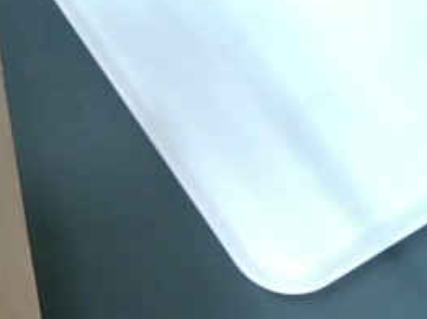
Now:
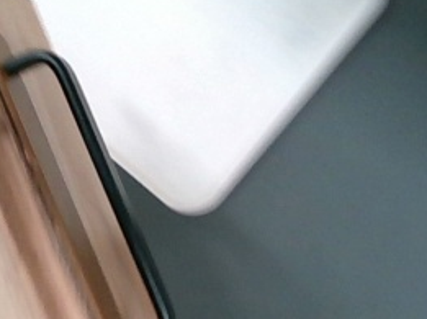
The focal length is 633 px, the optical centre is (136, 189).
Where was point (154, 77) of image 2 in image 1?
[297, 59]
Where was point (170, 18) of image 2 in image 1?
out of view
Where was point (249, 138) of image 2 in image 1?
out of view
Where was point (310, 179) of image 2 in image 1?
out of view
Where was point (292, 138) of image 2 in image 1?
out of view
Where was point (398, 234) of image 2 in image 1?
out of view
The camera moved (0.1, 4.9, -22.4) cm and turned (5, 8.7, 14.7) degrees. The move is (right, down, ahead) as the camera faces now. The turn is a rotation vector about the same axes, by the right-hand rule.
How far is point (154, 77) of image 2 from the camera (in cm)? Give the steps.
Same point in image 1: (297, 59)
Lens distortion: small
Without the rotation = (297, 59) rotated by (-5, -8.7, -14.7) degrees = (167, 94)
Parallax in y = 94 - 77 = 17 px
Pixels from centre = 94 - 189 = -95 px
Depth = (focal length · move down - pixels from centre · move ahead) / parallax = (633 · 4.9 - (-95) · (-22.4)) / 17 = (3101.7 - 2128) / 17 = 973.7 / 17 = 57.3 cm
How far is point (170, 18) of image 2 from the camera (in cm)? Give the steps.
Same point in image 1: out of view, so can't triangulate
Depth ≈ 55.8 cm
